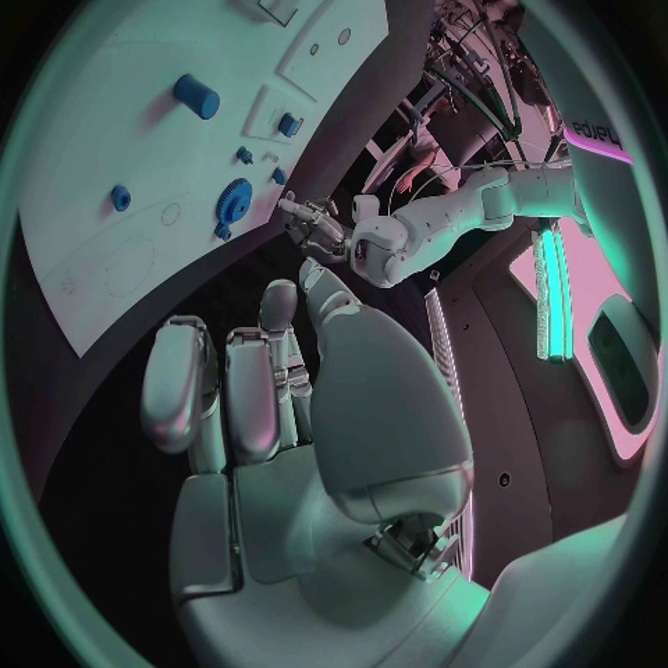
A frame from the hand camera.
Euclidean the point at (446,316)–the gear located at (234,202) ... 2.60 meters.
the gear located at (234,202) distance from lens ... 0.22 meters.
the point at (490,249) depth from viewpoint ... 2.01 meters.
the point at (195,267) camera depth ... 0.27 meters.
